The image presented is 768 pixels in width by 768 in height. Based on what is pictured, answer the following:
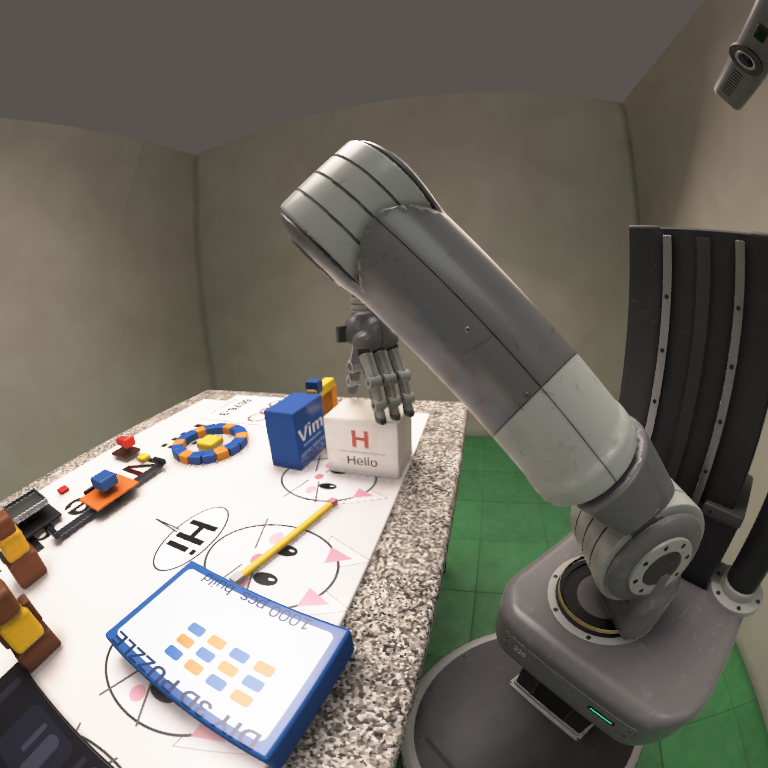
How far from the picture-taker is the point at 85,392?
1768 millimetres

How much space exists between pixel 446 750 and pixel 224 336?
3.118 m

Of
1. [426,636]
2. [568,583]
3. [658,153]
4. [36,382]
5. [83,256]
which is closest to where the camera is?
[568,583]

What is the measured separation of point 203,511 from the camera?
1.978 ft

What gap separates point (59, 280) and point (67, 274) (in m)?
0.073

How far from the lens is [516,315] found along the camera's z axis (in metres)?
0.218

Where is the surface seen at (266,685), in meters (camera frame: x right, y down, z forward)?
(-0.115, 0.296, 0.247)

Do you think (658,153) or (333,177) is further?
(658,153)

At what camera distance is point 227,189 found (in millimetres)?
2482

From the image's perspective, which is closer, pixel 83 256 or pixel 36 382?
pixel 36 382

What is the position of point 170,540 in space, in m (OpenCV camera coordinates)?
(-0.380, 0.278, 0.511)

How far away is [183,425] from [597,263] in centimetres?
245.7

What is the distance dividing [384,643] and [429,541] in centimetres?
20.7

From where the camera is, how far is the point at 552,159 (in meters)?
1.840

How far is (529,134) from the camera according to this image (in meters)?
1.824

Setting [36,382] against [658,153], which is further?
[36,382]

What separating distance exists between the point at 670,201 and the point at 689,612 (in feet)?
6.793

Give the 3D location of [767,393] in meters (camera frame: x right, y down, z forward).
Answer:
(0.382, 0.009, 0.205)

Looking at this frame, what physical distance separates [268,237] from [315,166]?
66.3 cm

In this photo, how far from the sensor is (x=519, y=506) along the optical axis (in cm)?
170.3

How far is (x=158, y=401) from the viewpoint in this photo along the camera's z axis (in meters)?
2.433

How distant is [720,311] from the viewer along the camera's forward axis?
9.55 inches

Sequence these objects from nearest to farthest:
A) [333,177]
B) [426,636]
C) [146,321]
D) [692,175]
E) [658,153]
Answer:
1. [333,177]
2. [426,636]
3. [692,175]
4. [658,153]
5. [146,321]
